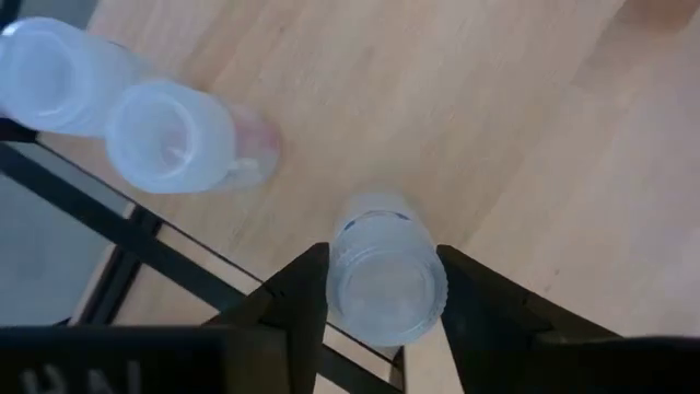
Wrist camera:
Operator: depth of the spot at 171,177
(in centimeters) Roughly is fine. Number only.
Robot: 10
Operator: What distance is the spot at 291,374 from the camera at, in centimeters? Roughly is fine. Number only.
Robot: 6
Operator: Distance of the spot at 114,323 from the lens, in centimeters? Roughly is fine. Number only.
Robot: 33
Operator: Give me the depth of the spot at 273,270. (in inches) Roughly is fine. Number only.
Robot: 6
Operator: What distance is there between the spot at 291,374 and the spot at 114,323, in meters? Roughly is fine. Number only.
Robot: 0.35
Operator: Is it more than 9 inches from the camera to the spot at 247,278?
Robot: no
